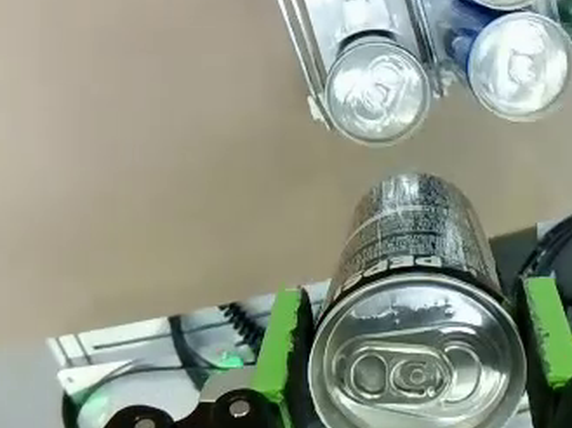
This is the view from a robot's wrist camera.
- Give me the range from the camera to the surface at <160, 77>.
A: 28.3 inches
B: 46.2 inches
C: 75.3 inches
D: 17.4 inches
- D
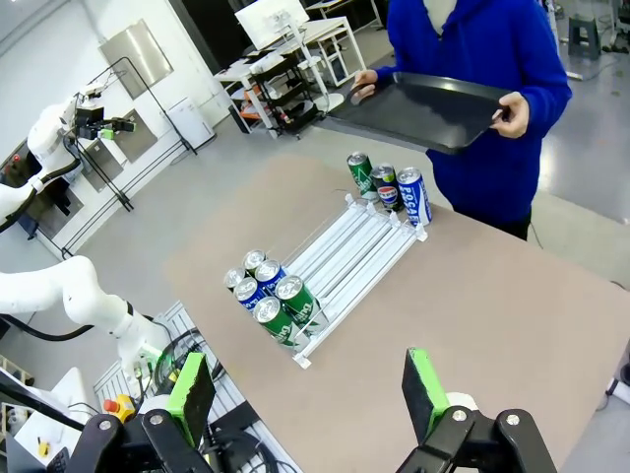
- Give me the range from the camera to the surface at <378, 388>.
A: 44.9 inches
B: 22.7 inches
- B
